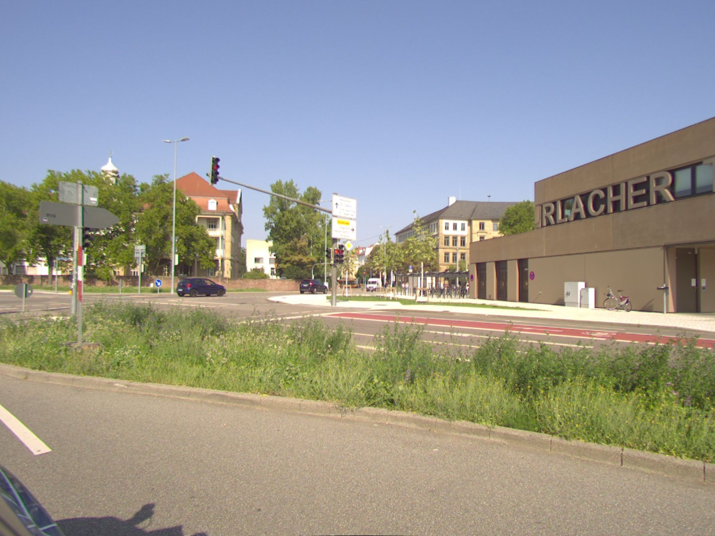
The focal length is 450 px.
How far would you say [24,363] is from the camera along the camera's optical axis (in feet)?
23.0

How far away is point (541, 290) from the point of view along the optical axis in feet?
89.2

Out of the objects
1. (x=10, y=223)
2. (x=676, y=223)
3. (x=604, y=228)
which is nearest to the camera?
(x=676, y=223)

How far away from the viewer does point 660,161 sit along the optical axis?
1910cm

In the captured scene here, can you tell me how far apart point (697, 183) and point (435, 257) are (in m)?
13.7

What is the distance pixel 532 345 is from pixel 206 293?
95.5 ft

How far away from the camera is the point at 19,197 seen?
7077 cm

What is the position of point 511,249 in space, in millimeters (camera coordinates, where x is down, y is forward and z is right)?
(-1262, 30486, 10637)

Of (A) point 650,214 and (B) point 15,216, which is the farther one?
(B) point 15,216

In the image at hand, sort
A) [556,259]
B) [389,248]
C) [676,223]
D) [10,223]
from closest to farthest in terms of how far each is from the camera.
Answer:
1. [676,223]
2. [556,259]
3. [389,248]
4. [10,223]

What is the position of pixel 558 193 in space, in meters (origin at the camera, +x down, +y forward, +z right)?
(-4.20, 25.55, 11.66)

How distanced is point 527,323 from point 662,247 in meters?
8.33

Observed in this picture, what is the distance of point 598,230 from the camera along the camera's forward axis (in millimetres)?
22678

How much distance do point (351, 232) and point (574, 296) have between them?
12.6 metres

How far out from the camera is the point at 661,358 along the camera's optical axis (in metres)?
8.66

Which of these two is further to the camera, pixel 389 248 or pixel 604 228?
pixel 389 248

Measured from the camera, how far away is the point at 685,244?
17.9 m

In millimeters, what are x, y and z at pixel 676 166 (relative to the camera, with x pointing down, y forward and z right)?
(-4112, 18400, 13346)

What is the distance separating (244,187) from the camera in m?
20.2

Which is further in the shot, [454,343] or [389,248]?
[389,248]

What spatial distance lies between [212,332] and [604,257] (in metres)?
20.4

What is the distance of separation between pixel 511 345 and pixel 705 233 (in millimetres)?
12458

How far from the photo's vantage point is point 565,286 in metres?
24.3
